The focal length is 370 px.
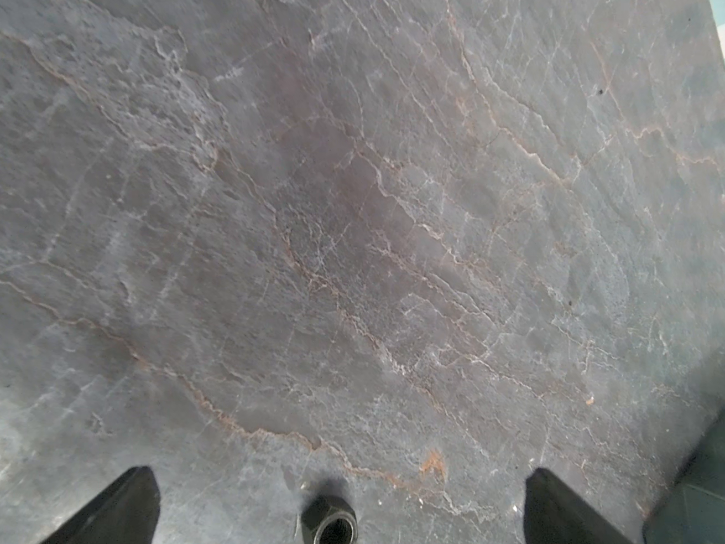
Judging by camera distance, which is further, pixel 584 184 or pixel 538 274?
pixel 584 184

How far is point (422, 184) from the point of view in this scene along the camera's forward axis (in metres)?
0.186

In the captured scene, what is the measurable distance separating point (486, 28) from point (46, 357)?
0.802 feet

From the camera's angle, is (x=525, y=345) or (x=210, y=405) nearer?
(x=210, y=405)

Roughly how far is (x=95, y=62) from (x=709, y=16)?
1.604ft

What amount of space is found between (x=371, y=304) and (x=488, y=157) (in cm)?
10.5

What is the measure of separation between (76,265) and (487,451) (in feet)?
0.695

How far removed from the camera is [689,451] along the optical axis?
348mm

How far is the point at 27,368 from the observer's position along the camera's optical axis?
0.106m

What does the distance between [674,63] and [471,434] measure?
13.04 inches

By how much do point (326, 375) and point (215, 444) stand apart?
5.0cm

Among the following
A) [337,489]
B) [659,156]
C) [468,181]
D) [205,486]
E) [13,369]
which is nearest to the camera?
[13,369]

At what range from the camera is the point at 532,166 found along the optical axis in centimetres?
23.1

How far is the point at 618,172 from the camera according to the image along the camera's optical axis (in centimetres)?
28.0

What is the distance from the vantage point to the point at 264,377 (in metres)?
0.144

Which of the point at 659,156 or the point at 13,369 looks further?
the point at 659,156

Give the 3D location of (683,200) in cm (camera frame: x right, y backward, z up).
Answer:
(27.0, -33.5, 5.6)

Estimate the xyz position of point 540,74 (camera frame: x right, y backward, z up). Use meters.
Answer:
(0.106, -0.234, 0.111)

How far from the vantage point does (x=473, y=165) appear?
20.5cm

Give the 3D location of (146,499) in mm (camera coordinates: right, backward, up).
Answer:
(-57, -93, -56)

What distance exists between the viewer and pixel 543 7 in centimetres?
23.5

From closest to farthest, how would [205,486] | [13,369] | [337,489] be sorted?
[13,369], [205,486], [337,489]

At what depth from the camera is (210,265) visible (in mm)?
134
